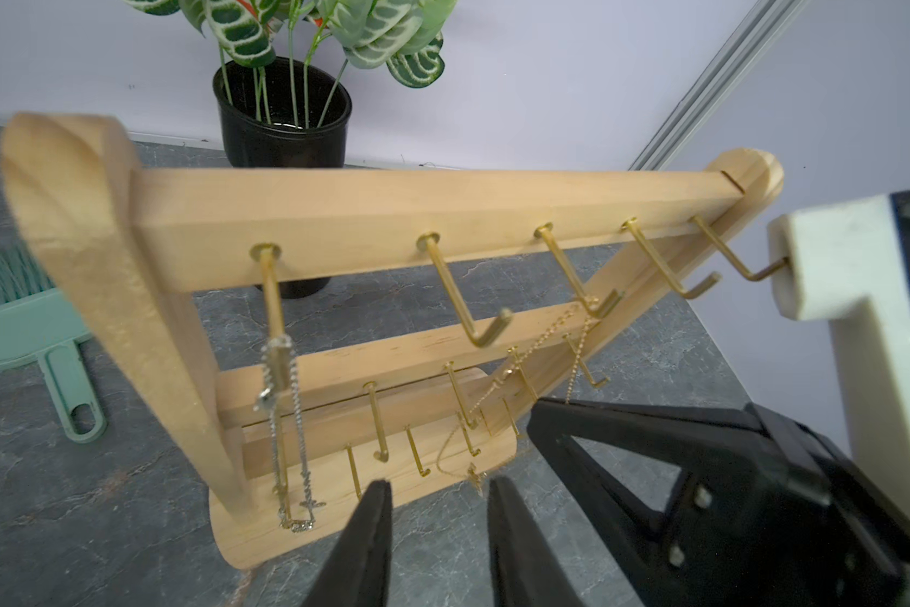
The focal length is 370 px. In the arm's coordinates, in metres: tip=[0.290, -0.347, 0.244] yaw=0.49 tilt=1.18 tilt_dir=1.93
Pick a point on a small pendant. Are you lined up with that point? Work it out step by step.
Small pendant: pixel (473, 472)
Going straight down, the gripper lands at: (337, 572)
Gap right in the image: about 0.102 m
Gap up in the image: about 0.067 m
Image right, in the arm's axes = (cos(yaw), sin(yaw)) = (cos(0.49), sin(0.49)) = (0.882, 0.471)
Image up, in the arm's axes = (-sin(yaw), cos(yaw)) = (-0.471, 0.882)
Move = gap right * image right + gap up * image up = 0.102 * (0.882, 0.471) + 0.067 * (-0.471, 0.882) = (0.058, 0.107) m
New position = tip + move = (0.290, -0.347) + (0.058, 0.107) = (0.348, -0.240) m
Length of the move = sqrt(0.058^2 + 0.107^2) = 0.122 m
Lined up (within 0.02 m)? 0.122 >= 0.02, so no
